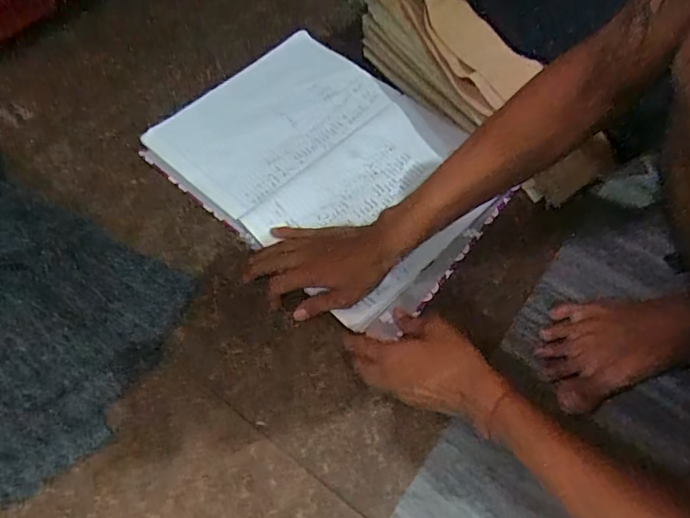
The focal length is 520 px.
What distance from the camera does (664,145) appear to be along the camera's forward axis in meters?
0.576

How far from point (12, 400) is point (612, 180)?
2.207 ft

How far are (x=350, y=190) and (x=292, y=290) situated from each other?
166 mm

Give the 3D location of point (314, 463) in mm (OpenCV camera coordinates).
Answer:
(-29, 195, 492)

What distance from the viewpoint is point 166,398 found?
1.709 feet

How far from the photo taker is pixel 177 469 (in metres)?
0.487

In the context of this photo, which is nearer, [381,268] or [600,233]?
[381,268]

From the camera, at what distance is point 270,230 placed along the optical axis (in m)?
0.607

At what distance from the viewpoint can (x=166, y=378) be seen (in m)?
0.532

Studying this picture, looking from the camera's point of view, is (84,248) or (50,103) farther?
(50,103)

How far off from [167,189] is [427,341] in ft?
1.292

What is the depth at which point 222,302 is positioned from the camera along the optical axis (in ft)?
1.859

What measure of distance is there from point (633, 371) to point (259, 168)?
478 millimetres

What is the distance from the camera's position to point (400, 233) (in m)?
0.523

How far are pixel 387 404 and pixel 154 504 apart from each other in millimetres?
235

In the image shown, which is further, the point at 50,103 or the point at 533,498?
the point at 50,103

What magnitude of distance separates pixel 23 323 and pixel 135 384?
121 mm

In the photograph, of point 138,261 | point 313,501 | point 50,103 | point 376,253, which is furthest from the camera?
point 50,103

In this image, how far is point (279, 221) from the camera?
615 mm

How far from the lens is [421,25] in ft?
2.002

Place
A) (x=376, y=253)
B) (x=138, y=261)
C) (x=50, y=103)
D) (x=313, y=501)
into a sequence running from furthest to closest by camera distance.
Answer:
(x=50, y=103)
(x=138, y=261)
(x=376, y=253)
(x=313, y=501)

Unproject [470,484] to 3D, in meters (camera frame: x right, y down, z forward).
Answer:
(0.118, 0.211, 0.484)

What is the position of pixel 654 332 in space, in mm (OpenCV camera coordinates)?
(309, 74, 515)
